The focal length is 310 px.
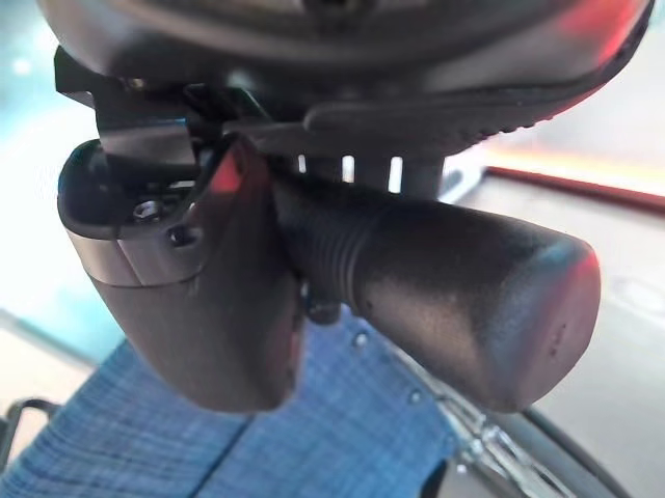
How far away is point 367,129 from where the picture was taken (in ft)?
0.199

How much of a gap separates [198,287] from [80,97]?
44 millimetres

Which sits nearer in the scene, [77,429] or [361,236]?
[361,236]

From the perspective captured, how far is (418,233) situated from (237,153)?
0.040 meters

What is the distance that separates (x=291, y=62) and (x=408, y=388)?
26.3cm

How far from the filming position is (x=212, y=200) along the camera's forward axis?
6.0 cm

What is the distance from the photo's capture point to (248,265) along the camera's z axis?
7.1cm

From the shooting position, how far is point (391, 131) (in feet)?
0.202

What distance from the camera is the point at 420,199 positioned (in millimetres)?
74

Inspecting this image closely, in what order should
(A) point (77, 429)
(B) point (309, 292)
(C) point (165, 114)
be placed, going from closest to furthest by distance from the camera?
(C) point (165, 114)
(B) point (309, 292)
(A) point (77, 429)

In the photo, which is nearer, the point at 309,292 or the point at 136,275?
the point at 136,275

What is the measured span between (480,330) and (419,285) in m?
0.013

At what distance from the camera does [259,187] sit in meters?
0.069

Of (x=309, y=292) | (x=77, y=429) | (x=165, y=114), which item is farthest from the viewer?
(x=77, y=429)

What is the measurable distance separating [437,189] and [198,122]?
0.067 metres

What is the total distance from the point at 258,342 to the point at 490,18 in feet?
0.256

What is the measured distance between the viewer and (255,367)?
0.083 meters

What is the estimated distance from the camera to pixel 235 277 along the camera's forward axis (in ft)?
0.225

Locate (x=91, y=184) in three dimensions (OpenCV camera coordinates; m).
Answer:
(-0.046, -0.015, 0.061)

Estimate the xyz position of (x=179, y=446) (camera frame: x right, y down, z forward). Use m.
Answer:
(-0.082, 0.100, 0.168)

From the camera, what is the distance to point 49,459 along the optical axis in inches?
5.52

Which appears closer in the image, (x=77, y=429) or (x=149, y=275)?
(x=149, y=275)

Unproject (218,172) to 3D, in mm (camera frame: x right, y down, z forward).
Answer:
(-22, -17, 60)
